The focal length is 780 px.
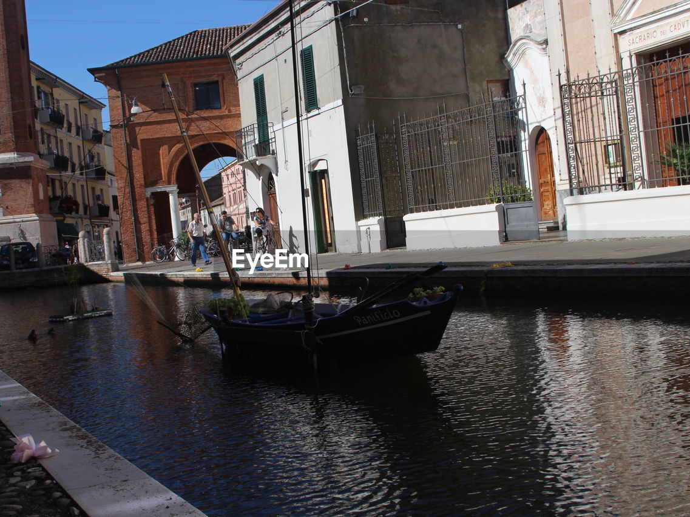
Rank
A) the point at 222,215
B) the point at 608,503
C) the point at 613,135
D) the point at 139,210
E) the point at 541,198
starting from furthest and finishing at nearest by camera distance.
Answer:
the point at 139,210 → the point at 222,215 → the point at 541,198 → the point at 613,135 → the point at 608,503

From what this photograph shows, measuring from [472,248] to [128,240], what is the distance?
24.4m

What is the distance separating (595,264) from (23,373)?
7558 millimetres

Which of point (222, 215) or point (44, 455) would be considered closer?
point (44, 455)

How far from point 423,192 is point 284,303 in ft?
41.4

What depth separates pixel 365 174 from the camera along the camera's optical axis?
2255 centimetres

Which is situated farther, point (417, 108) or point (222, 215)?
point (222, 215)

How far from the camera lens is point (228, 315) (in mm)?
8945

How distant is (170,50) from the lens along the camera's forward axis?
38374 millimetres

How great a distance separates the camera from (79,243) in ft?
113

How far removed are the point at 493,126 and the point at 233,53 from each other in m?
15.3

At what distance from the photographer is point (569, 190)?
56.3 ft

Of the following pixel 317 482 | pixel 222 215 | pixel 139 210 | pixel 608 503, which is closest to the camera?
pixel 608 503

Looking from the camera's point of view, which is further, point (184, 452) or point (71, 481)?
point (184, 452)

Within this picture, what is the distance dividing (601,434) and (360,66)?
19.1 m

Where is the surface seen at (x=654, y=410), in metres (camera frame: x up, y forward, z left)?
(-1.00, 5.16, -2.03)

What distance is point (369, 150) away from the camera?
22.2 m

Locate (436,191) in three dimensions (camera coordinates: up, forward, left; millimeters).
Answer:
(1721, 20205, -2345)

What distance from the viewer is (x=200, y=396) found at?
23.2 feet

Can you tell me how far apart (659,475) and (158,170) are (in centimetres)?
3656

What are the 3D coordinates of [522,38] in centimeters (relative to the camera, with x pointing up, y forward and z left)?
(634, 2260, -510)

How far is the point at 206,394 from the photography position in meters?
7.17

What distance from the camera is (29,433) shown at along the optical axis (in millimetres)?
5342
